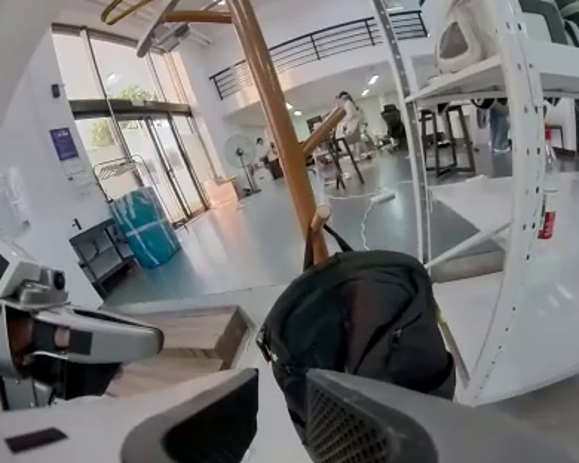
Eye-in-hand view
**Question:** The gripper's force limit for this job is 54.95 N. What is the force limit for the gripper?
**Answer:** The gripper's force limit is 54.95 N.

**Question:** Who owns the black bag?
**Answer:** I can't tell who owns it from the photo.

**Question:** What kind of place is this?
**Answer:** A bright, open indoor workspace

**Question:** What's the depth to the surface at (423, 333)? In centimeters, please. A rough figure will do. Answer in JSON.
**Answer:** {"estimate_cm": 27}

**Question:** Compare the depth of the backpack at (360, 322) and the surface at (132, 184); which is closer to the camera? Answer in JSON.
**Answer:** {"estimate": "backpack at (360, 322)"}

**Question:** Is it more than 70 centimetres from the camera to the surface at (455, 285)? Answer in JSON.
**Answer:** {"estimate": true}

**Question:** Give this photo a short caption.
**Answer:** Black bag hanging from a wooden stand

